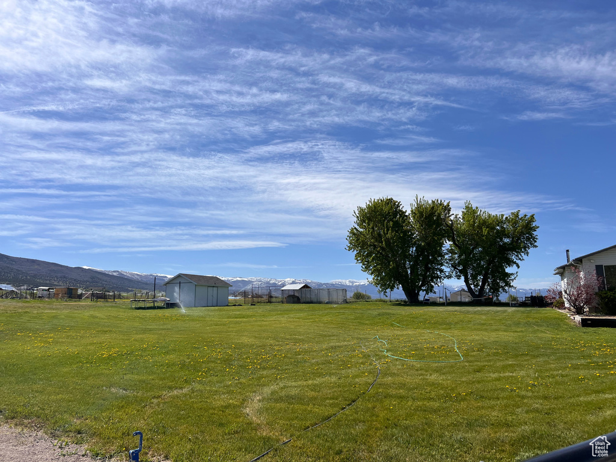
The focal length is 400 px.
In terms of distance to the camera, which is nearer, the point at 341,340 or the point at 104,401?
the point at 104,401

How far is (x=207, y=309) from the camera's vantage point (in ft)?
145

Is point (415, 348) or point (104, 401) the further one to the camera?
point (415, 348)

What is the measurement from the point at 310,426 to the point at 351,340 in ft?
33.6

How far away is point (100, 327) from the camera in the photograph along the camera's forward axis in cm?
2256

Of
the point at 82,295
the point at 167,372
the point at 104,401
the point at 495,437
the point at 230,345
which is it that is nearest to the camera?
the point at 495,437

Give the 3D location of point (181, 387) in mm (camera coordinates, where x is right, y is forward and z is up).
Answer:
(-2968, 9461, -3673)

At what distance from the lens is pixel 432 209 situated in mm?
46062

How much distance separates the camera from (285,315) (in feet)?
110

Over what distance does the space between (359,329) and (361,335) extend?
308 cm

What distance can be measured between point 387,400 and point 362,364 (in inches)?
136

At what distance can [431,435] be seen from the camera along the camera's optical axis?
255 inches

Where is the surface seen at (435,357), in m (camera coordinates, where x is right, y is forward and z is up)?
(4.02, 12.77, -4.00)

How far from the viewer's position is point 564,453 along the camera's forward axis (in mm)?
1949

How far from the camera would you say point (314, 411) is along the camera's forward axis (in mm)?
7652

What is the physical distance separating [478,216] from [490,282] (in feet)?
25.7

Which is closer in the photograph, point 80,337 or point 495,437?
point 495,437

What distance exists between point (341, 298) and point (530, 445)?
53574 millimetres

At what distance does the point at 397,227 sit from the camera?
45.6 meters

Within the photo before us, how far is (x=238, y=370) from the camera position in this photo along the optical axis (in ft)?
36.7

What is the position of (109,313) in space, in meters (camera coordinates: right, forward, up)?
(-16.55, 33.59, -6.88)

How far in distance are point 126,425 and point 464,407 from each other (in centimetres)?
614

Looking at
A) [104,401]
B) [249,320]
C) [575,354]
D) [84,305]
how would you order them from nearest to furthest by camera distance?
[104,401] → [575,354] → [249,320] → [84,305]
